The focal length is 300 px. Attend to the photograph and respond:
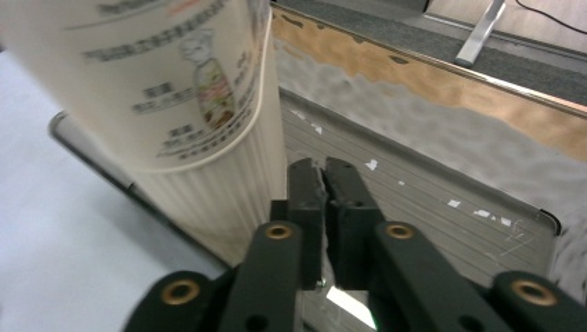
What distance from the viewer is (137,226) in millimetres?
203

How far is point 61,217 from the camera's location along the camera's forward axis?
0.209 metres

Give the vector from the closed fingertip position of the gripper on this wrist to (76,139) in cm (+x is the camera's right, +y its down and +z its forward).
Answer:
(-11.5, -2.0, 3.4)

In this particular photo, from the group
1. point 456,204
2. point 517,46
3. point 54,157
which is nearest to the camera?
point 456,204

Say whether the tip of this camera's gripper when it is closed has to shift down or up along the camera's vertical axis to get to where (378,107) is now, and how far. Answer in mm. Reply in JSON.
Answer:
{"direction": "up", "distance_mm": 49}

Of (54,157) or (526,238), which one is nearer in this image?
(526,238)

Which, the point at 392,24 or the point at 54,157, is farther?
the point at 392,24

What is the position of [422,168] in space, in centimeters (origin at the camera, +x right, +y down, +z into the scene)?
(9.3, 0.2, 21.6)

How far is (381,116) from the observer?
0.222 metres

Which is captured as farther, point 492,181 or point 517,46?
point 517,46

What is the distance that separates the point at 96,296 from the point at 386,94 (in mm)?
223

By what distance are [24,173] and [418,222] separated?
0.294m

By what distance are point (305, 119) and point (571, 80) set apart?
1397 mm

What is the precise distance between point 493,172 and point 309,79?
14.6 centimetres

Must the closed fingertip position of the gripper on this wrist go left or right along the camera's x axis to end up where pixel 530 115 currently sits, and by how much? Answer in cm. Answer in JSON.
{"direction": "right", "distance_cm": 11.8}

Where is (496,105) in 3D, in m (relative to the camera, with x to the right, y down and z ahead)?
(0.113, -0.033, 0.166)

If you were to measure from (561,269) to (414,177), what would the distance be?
0.093m

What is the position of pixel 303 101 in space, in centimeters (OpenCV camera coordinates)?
(0.9, -5.4, 25.6)

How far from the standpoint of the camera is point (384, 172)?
0.216 meters

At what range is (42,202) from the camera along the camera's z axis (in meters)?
0.216

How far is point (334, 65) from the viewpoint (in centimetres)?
21.3

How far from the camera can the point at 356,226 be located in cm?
7.7

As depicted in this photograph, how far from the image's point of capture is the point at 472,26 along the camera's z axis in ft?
4.419

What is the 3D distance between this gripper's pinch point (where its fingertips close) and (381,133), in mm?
138

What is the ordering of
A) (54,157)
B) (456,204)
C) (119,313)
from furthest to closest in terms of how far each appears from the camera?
(54,157)
(456,204)
(119,313)

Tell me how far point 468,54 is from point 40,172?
1.406 m

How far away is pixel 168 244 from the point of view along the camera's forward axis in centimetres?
19.5
